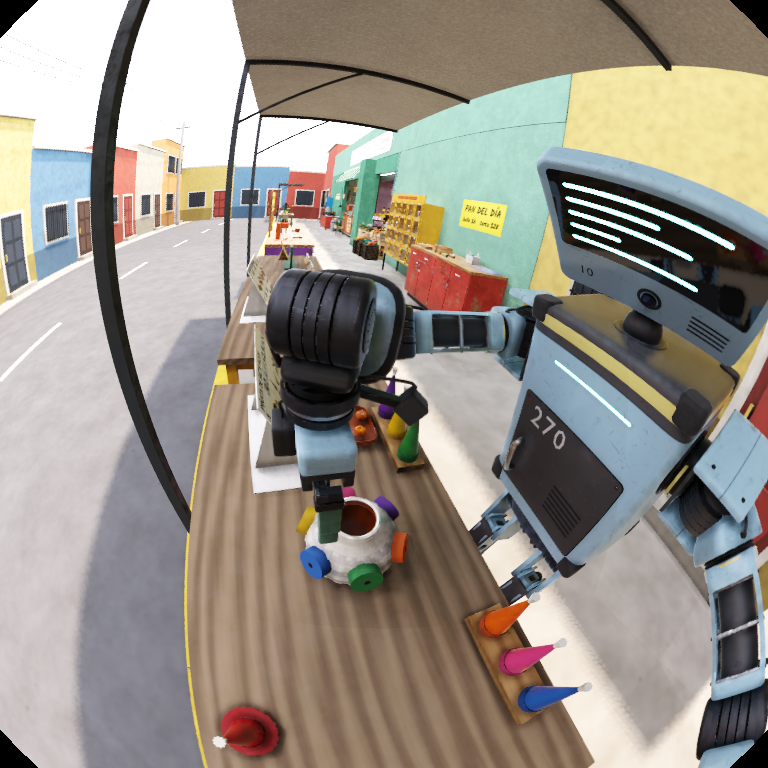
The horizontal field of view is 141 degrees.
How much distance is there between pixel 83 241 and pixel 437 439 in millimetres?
13046

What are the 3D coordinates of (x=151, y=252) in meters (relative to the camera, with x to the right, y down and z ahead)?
(-7.092, -4.011, 7.045)

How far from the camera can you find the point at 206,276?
4.963 m

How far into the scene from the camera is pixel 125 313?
3.263m

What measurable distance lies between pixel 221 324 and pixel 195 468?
2.218 meters

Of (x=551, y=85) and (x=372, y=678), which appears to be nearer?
(x=372, y=678)

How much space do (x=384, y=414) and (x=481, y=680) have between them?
78.0 centimetres

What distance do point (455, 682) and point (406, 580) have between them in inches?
9.83

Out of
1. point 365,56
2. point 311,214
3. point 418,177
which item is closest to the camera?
point 365,56

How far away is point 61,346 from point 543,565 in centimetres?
516.8

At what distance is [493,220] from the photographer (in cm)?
364.0

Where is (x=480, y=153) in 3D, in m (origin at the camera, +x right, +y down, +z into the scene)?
(1.444, -3.448, 3.612)

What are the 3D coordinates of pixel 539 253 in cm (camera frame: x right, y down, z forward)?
(175.7, -147.5, 300.6)

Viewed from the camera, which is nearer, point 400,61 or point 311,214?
point 400,61

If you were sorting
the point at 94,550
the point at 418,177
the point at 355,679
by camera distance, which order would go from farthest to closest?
the point at 418,177, the point at 94,550, the point at 355,679

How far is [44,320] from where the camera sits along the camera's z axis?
279.8 cm

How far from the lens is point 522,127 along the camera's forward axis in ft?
8.953

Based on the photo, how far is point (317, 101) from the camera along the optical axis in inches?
74.49

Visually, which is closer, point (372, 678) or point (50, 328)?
point (372, 678)

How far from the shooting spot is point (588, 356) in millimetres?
387

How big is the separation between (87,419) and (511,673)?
2.857 meters

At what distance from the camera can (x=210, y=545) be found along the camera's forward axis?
54.5 centimetres

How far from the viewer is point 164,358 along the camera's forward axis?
2.507 m
